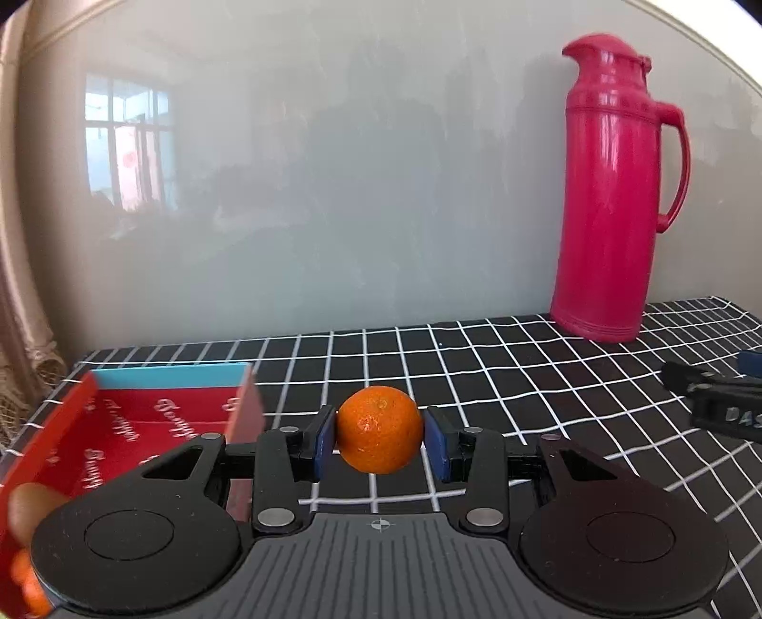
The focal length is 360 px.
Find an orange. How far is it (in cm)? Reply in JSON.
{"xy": [379, 424], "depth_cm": 12.5}
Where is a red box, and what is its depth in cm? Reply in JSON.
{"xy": [125, 415], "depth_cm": 26.2}
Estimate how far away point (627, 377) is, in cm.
30.6
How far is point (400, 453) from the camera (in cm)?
12.5
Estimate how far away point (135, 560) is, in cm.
4.0
